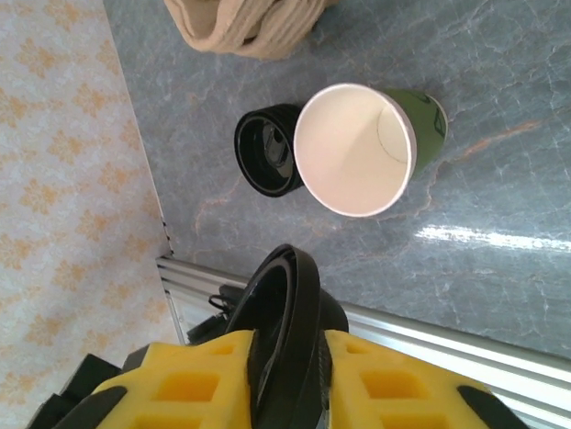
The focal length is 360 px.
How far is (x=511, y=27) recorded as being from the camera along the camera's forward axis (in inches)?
9.54

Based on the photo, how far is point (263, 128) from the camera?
0.375 metres

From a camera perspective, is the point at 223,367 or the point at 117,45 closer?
the point at 223,367

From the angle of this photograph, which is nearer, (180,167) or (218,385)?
(218,385)

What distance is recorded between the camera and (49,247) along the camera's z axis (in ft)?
1.964

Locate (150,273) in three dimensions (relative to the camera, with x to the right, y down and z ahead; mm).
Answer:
(-277, 120, 736)

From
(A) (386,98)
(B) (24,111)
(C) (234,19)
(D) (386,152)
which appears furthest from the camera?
(B) (24,111)

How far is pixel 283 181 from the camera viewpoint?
0.382 m

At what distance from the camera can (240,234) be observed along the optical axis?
1.727 feet

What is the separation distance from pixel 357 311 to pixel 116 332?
0.502 metres

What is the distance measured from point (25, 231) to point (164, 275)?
0.255m

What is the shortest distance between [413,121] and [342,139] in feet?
0.261

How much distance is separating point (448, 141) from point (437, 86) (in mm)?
45

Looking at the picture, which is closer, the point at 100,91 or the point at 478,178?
the point at 478,178

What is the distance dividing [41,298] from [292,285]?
638mm

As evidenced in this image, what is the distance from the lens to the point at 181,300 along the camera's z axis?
725 millimetres

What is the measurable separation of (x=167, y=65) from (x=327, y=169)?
354mm

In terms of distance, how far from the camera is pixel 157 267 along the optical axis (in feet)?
2.454

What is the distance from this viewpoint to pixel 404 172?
1.014 ft

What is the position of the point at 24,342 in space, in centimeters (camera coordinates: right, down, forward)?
(-42.2, 20.6, 58.1)

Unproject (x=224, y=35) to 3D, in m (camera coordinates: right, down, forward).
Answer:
(-0.043, -0.126, 0.250)

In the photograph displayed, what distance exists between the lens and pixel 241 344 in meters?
0.081

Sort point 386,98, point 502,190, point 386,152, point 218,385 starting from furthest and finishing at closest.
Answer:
point 386,152 > point 502,190 > point 386,98 > point 218,385
